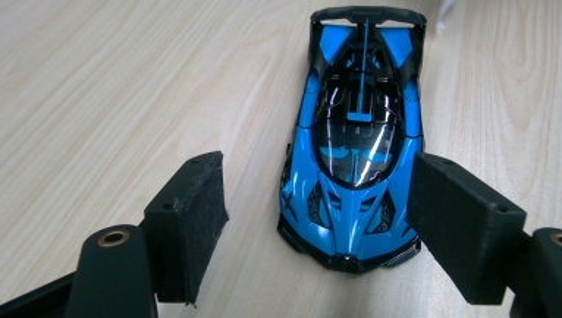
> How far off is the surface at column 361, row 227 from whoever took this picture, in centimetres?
13.8 cm
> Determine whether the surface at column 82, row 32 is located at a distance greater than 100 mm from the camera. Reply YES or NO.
YES
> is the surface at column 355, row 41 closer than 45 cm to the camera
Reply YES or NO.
YES
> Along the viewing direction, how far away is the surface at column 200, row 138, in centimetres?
19.6 cm
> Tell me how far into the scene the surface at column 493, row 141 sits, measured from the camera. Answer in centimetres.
17.2 cm
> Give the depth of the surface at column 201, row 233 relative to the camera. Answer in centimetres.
8.2 cm
